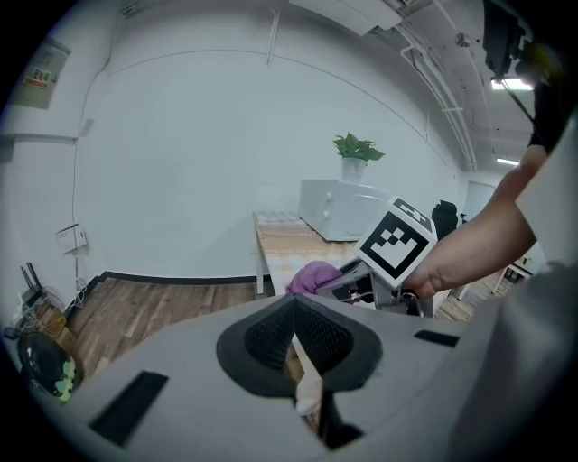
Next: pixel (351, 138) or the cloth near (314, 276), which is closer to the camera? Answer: The cloth near (314, 276).
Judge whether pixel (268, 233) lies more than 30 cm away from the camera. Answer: Yes.
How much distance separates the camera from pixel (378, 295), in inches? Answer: About 5.1 in.
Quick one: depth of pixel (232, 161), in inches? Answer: About 35.6 in.
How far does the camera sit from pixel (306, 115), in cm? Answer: About 94.3 cm.
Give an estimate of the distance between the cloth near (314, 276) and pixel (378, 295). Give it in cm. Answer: About 11.3 cm.
